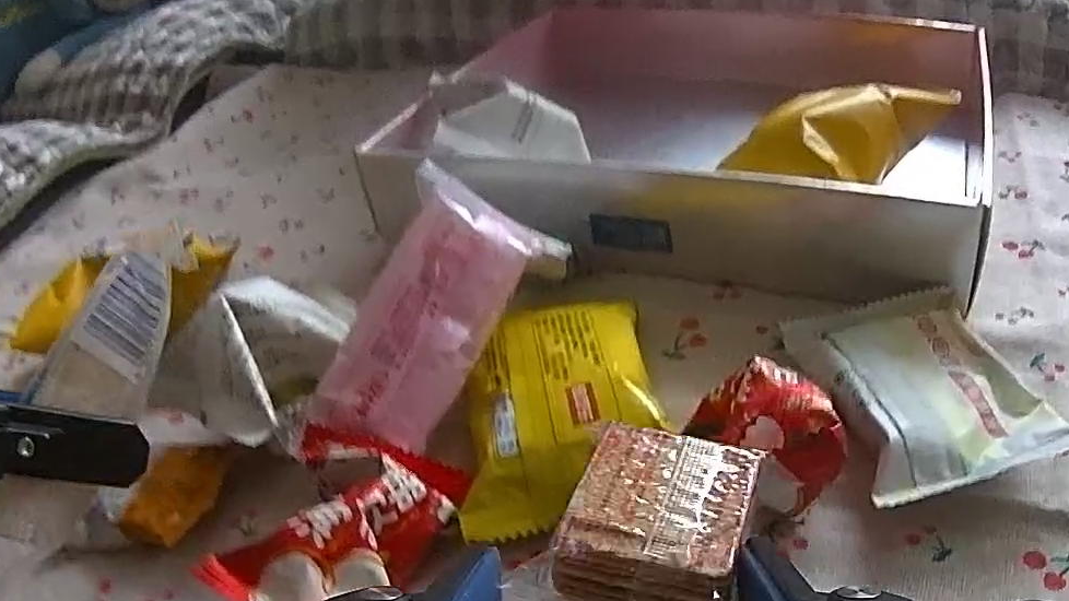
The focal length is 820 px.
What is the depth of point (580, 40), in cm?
46.7
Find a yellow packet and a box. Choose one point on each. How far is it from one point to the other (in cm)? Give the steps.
Yellow packet: pixel (554, 372), depth ≈ 23.6 cm
Box: pixel (664, 91), depth ≈ 44.8 cm
Difference across the image ≈ 16.3 cm
Depth difference = 44.8 − 23.6 = 21.2 cm
Straight-line distance = √(difference across the image² + depth difference²) = √(16.3² + 21.2²) = 26.7 cm
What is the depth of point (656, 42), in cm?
45.4
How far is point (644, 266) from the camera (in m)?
0.307
